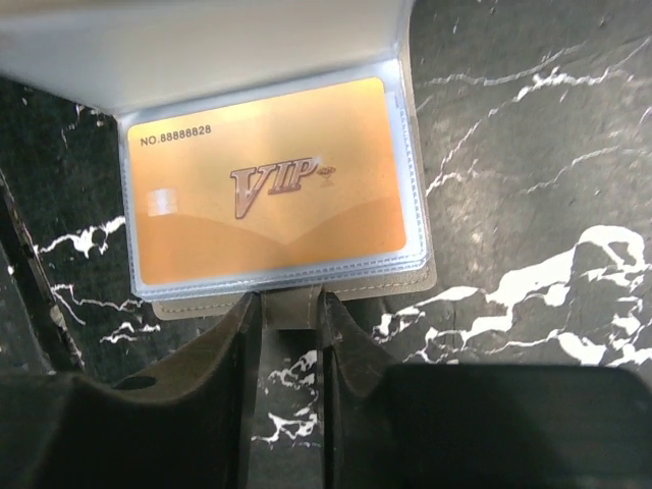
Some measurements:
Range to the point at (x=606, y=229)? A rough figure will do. 148 millimeters
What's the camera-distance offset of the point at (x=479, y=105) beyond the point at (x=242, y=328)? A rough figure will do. 39 millimeters
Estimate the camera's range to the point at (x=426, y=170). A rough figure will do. 151 millimeters
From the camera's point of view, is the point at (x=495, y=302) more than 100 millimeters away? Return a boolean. True
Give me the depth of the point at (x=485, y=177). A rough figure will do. 149 millimeters
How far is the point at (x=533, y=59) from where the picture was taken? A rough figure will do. 141 millimeters
